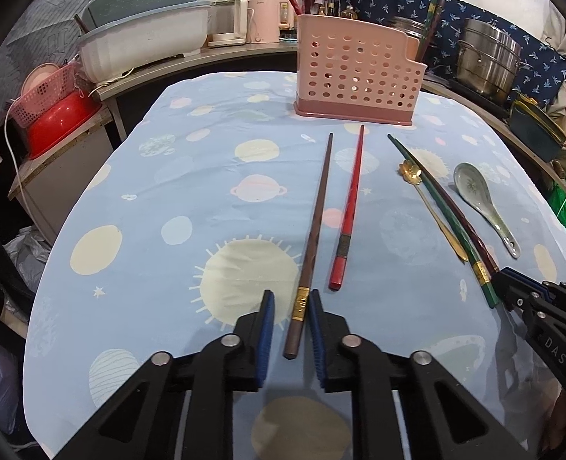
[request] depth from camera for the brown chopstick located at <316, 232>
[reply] I'd estimate 16.2 cm.
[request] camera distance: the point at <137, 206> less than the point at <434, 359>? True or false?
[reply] False.
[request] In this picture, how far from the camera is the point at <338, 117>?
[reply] About 29.2 cm from the camera.
